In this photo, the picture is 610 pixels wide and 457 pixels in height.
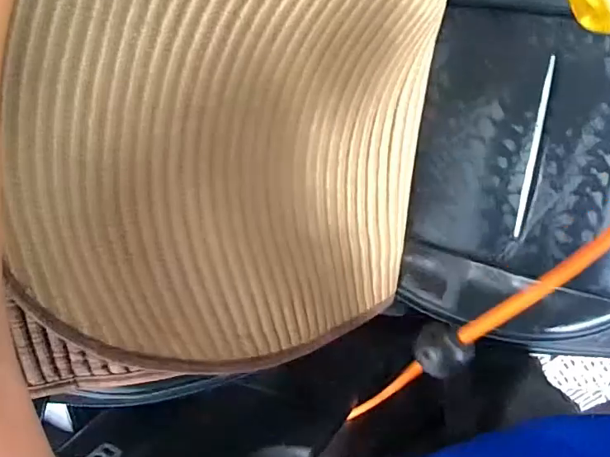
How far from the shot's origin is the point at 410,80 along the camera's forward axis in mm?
555

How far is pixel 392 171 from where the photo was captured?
0.597 m

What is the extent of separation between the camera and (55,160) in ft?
1.110

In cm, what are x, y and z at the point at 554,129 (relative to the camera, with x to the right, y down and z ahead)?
(29.9, -11.5, 55.1)

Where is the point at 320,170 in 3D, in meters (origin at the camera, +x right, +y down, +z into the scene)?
(0.017, -0.061, 0.541)

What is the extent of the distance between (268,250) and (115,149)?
18.0 centimetres

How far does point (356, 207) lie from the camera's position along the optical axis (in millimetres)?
576

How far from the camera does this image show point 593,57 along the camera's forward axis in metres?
0.503

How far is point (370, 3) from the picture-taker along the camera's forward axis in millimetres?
437

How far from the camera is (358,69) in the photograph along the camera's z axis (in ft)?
1.637

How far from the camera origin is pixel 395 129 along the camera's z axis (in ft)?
1.907

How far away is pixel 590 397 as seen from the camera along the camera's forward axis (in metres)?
1.417

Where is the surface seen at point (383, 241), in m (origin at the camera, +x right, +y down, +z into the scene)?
(0.093, 0.016, 0.608)
